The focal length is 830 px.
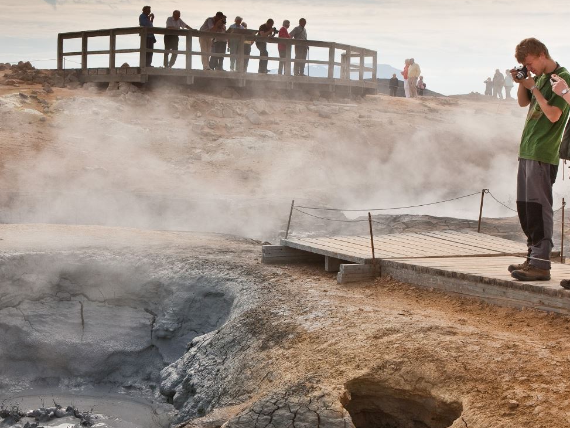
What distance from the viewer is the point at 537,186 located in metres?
5.25

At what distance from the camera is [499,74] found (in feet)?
92.8

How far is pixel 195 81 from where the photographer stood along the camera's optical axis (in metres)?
18.3

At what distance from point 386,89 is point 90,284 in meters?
21.5

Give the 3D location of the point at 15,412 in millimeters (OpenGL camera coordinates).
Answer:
(-2254, -1661, -6816)

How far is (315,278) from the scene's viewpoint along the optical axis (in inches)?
272

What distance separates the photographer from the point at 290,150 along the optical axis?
51.4ft

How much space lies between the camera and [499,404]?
4125 millimetres

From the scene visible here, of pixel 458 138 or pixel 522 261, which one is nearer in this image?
pixel 522 261

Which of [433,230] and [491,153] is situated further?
[491,153]

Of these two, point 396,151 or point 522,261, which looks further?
point 396,151

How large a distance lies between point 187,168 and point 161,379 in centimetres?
787

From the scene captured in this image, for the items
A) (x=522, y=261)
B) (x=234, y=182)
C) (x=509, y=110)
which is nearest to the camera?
(x=522, y=261)

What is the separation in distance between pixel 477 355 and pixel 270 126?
12.7 metres

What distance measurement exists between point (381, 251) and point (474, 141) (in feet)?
41.1

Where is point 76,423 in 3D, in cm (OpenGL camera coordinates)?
(-172, -173, -676)

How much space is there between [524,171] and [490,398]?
1.71 metres

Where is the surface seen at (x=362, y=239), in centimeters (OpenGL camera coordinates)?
(71, -23, -768)

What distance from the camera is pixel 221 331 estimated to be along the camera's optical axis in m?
6.30

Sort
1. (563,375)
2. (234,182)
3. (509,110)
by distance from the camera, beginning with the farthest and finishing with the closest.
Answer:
1. (509,110)
2. (234,182)
3. (563,375)

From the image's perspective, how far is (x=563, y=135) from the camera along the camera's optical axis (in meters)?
4.82

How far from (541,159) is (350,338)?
161 cm

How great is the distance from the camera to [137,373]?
7.61 meters
